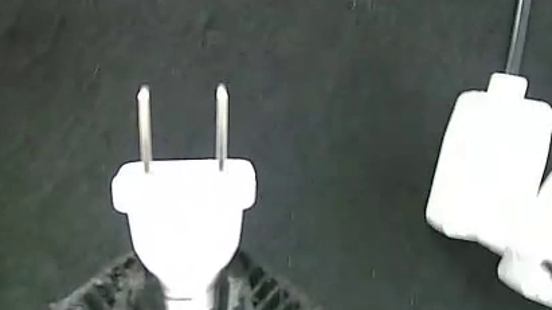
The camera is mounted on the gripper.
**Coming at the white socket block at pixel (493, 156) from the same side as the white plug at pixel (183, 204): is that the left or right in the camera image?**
left

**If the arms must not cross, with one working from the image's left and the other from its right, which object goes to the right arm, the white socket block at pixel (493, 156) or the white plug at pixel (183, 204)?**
the white socket block

